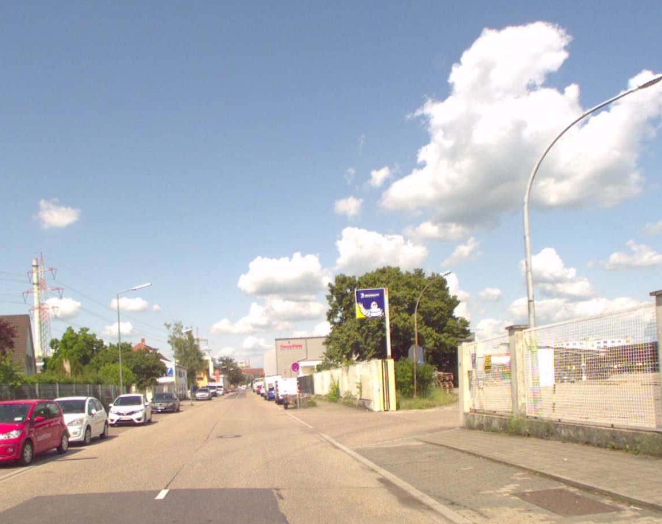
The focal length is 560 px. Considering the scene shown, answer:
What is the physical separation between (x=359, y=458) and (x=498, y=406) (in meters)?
4.81

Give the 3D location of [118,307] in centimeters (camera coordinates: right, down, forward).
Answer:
(-1471, 288, 3686)

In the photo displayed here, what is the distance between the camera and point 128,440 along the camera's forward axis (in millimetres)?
16400

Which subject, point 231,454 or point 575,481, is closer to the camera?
point 575,481

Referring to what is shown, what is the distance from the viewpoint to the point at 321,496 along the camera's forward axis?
735 cm

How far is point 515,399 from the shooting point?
13.2 meters

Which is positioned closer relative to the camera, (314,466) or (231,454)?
(314,466)

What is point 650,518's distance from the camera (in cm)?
578

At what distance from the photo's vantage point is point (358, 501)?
6.95 metres

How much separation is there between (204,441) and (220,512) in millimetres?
9622

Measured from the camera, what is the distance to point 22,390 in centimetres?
2050

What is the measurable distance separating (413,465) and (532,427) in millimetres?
3845

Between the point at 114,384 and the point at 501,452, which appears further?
the point at 114,384

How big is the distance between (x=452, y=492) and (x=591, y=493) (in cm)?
162

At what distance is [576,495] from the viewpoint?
700 cm

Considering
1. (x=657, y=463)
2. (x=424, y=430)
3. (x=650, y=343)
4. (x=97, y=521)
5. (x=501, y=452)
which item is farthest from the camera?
(x=424, y=430)

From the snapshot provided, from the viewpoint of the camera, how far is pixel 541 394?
489 inches

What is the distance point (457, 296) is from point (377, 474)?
53444mm

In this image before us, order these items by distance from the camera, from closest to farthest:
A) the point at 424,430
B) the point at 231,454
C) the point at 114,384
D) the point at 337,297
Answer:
the point at 231,454 → the point at 424,430 → the point at 114,384 → the point at 337,297

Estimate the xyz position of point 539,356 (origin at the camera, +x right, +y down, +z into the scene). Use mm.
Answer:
(4903, 2327, 14210)

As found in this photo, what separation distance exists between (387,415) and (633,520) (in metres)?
17.4

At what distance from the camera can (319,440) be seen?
48.7ft

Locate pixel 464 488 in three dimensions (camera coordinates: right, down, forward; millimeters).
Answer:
(1844, 3099, 7676)
